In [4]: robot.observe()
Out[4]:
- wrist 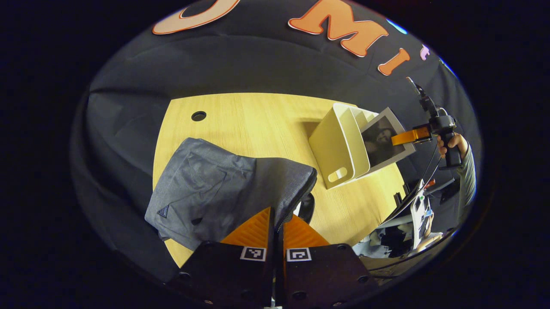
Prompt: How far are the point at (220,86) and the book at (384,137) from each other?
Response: 645 millimetres

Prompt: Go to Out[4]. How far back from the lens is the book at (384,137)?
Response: 320 millimetres

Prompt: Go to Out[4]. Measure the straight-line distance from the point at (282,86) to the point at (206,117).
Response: 376 millimetres

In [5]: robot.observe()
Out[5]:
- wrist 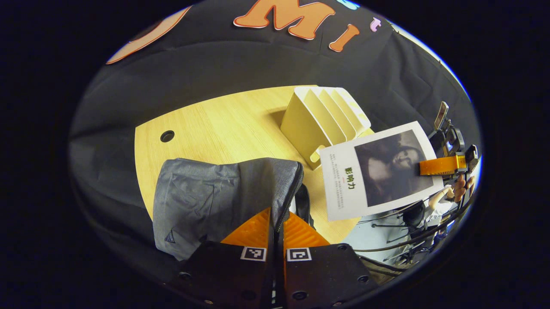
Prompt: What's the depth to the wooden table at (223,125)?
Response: 486 millimetres

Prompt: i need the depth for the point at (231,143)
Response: 451 millimetres

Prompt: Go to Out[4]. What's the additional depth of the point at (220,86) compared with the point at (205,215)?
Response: 200 millimetres

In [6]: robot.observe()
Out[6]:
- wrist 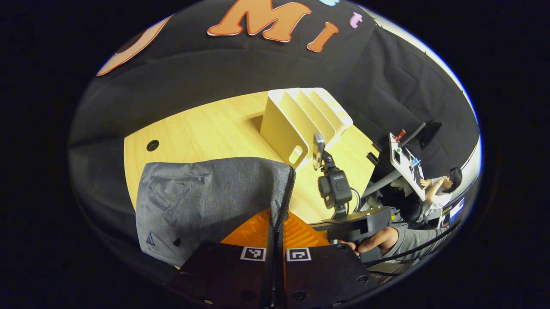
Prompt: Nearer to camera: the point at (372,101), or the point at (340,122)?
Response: The point at (340,122)

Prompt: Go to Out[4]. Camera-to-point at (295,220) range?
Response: 113 millimetres

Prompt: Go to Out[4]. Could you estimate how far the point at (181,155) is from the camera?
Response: 326 millimetres

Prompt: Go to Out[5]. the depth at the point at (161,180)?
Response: 276 millimetres

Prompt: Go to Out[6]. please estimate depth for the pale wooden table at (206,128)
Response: 496 millimetres

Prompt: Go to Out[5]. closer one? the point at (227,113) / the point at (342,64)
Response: The point at (227,113)

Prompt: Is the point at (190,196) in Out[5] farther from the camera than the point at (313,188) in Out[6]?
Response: No

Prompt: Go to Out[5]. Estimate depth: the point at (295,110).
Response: 418 millimetres

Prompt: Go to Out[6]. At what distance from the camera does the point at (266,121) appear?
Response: 477 millimetres

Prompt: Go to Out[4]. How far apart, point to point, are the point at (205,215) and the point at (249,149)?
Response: 267 millimetres

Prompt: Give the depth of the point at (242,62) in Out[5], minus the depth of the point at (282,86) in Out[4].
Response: -155 millimetres

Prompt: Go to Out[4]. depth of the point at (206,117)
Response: 461 millimetres

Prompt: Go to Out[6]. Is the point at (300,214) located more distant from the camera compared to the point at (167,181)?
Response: Yes

